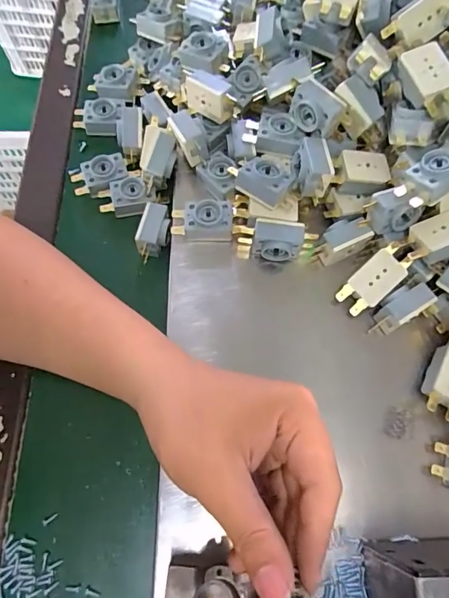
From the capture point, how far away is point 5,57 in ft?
4.77

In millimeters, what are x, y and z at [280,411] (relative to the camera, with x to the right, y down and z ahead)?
(27, 55, 208)

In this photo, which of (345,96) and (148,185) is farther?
(148,185)

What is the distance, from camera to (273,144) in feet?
1.12

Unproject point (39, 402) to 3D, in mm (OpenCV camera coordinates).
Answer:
(-138, 77, 321)

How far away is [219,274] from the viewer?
0.33 m

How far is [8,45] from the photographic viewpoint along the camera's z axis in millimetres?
1394

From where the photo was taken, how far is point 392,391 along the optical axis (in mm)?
309

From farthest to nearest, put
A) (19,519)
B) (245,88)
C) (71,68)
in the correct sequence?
(71,68), (245,88), (19,519)

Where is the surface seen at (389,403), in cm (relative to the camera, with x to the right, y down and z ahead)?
(11.8, 7.4, 30.6)

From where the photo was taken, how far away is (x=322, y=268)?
13.40 inches

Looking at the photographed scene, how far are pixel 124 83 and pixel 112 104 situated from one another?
23 mm

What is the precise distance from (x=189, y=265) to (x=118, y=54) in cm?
26.1

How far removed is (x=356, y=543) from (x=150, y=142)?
336mm

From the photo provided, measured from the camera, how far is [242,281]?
33.1 cm

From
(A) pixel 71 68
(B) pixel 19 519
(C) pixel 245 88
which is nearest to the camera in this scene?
(B) pixel 19 519

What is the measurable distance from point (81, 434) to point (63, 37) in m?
0.40

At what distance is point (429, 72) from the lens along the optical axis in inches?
11.49

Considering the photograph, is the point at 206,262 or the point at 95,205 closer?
the point at 206,262

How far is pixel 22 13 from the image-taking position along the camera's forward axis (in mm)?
1275

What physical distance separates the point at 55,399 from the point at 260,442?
186 millimetres

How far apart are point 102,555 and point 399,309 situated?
0.854ft

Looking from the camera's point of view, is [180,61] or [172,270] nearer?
[172,270]
